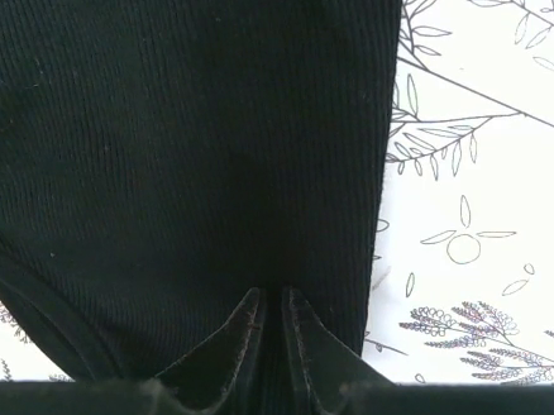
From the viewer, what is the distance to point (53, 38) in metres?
0.133

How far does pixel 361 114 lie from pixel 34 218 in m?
0.105

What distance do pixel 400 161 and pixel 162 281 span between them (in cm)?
8.2

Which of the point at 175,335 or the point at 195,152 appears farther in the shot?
the point at 175,335

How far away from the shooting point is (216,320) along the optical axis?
0.113 meters

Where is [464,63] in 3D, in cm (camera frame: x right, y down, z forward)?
(4.4, -3.3, 11.7)

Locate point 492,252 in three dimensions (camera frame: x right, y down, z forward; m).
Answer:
(0.059, 0.012, 0.135)

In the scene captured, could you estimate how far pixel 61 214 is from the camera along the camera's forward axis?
153 millimetres

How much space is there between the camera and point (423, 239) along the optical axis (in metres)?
0.137

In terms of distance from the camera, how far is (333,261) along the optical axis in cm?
14.1

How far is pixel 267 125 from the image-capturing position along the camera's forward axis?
129 mm

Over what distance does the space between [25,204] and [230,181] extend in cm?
6.8

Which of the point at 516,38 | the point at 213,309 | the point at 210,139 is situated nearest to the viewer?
the point at 516,38

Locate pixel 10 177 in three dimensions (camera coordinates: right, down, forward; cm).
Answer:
(-8.2, -0.9, 15.2)

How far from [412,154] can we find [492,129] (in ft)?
0.065

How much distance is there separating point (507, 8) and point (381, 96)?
0.033m

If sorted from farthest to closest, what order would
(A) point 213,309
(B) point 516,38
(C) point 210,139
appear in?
(A) point 213,309 → (C) point 210,139 → (B) point 516,38

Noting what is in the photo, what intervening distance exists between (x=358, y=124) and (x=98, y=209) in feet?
0.268

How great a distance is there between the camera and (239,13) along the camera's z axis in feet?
0.391

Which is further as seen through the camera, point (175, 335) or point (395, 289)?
point (175, 335)

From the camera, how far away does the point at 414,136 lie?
0.415 ft

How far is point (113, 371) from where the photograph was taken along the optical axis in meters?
0.178

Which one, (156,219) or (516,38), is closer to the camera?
(516,38)
